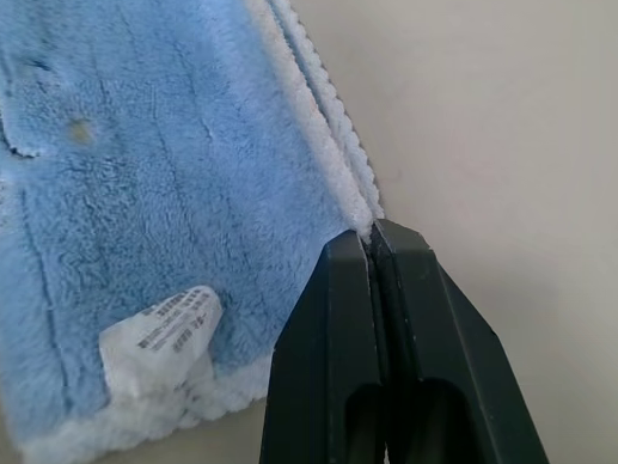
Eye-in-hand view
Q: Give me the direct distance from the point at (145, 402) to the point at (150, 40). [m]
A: They're about 0.088 m apart.
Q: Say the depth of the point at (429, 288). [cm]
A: It's 6.9 cm away.
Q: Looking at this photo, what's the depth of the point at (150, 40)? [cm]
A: Roughly 12.1 cm.
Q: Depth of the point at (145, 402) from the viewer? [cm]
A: About 8.9 cm.
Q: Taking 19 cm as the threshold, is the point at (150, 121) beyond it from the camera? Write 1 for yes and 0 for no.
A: 0
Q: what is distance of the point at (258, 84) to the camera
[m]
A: I'd estimate 0.115 m.
